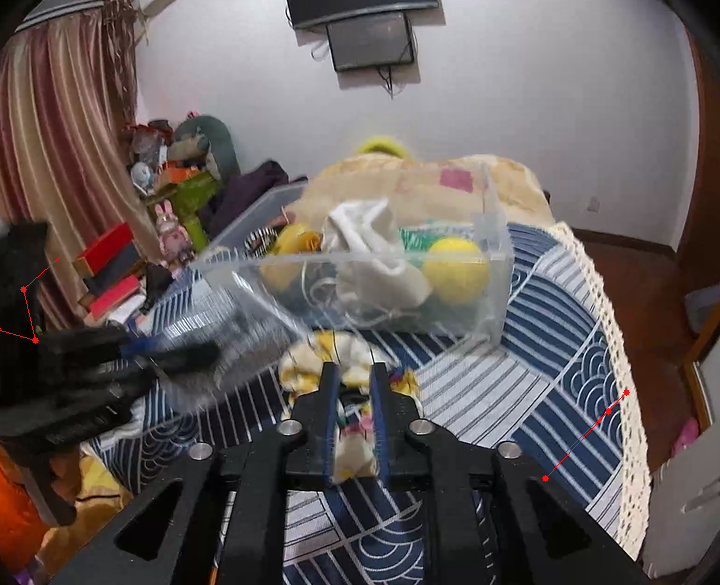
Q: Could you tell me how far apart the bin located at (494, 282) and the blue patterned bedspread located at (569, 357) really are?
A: 2.9 inches
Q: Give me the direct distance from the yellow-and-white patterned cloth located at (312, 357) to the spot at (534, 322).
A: 6.0 inches
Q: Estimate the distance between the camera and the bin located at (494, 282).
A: 5.9 inches
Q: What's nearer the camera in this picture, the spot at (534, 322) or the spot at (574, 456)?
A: the spot at (574, 456)
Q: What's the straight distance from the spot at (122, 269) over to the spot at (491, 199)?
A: 49.2 inches
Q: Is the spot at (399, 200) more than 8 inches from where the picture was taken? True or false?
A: true
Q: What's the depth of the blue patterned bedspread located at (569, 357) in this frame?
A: 5.7 inches
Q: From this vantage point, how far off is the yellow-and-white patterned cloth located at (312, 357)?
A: 6.4 inches
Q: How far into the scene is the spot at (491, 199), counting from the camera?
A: 7.5 inches
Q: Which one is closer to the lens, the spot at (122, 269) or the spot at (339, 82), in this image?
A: the spot at (122, 269)
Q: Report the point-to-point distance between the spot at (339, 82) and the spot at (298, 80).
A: 9.0 inches
